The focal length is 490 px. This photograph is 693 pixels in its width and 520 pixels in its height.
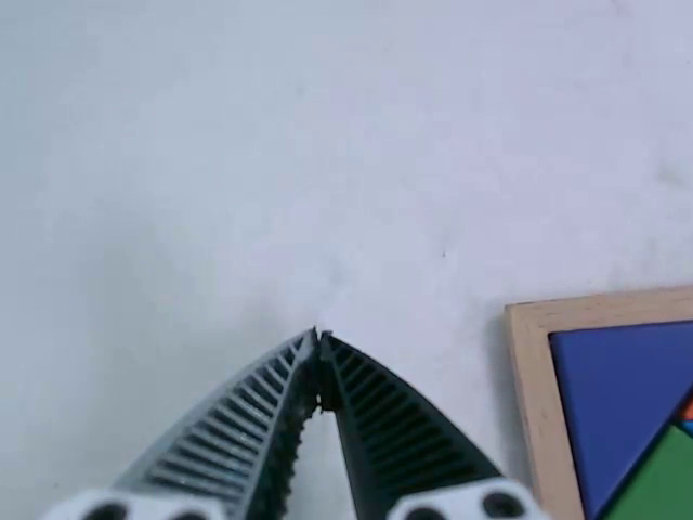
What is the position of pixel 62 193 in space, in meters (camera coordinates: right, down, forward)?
(-0.116, -0.028, 0.201)

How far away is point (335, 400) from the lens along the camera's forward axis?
0.111 metres

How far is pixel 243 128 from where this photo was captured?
0.633ft

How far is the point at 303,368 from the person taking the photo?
0.115m

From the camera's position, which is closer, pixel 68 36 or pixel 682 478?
pixel 682 478

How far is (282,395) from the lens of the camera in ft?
0.336

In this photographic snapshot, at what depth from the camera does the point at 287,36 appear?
0.664ft

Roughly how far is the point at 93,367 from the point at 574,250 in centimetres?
16.7

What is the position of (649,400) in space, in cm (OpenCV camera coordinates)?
(8.0, 3.7, 13.0)

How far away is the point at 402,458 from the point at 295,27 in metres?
0.178

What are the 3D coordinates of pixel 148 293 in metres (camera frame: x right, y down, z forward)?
(-0.072, 0.012, 0.179)

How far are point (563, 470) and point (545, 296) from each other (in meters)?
0.049

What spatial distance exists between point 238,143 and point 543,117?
11.2cm

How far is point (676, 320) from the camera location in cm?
13.5

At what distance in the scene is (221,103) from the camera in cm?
19.9

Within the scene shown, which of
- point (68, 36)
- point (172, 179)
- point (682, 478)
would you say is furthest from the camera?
point (68, 36)

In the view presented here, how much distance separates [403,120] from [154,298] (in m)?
0.111

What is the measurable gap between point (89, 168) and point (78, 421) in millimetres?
100

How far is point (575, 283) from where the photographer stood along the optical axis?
0.150 metres

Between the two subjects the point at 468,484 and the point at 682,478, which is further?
the point at 682,478

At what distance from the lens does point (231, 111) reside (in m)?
0.197

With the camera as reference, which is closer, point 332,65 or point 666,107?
point 666,107

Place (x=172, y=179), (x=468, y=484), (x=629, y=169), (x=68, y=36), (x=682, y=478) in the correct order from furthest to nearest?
(x=68, y=36) > (x=172, y=179) > (x=629, y=169) > (x=682, y=478) > (x=468, y=484)
